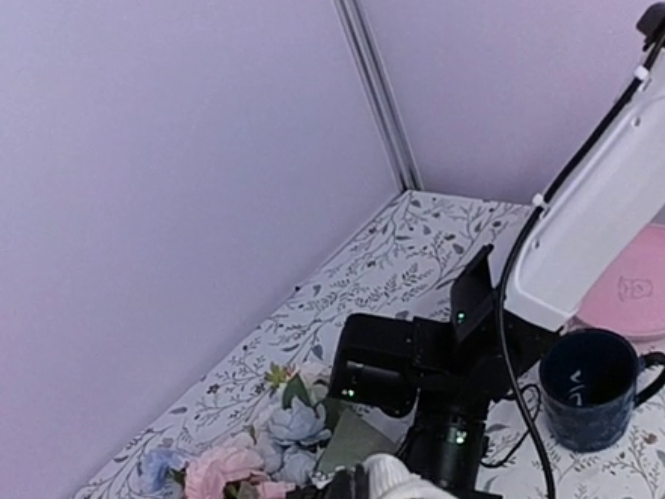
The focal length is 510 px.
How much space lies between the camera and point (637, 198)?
249 millimetres

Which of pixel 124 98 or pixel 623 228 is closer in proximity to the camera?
pixel 623 228

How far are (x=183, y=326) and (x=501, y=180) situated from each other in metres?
0.56

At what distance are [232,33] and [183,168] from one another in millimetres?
203

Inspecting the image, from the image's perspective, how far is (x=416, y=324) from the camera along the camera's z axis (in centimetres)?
37.4

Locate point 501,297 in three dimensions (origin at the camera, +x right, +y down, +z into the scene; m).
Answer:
(0.099, 0.029, 0.292)

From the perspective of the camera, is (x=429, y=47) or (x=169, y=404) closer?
(x=169, y=404)

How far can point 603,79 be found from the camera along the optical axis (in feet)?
1.94

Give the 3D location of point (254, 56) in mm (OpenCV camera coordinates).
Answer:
(-116, -277, 701)

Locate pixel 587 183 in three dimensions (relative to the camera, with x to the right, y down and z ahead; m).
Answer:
(0.140, -0.036, 0.256)

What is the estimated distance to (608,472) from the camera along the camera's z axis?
1.263 feet

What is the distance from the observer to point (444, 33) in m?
0.72

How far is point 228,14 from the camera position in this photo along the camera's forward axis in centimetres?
66.0

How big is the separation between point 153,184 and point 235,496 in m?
0.40

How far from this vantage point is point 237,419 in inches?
24.08

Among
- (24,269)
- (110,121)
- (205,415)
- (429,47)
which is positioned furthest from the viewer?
(429,47)

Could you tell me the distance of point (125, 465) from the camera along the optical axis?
60.5cm

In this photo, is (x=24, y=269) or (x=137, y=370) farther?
(x=137, y=370)

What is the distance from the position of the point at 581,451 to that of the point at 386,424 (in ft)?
0.68

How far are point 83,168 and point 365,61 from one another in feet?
1.66

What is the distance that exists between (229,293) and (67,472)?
1.145ft

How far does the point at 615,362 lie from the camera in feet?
1.35

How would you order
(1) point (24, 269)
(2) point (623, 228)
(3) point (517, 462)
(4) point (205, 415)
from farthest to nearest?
1. (4) point (205, 415)
2. (1) point (24, 269)
3. (3) point (517, 462)
4. (2) point (623, 228)
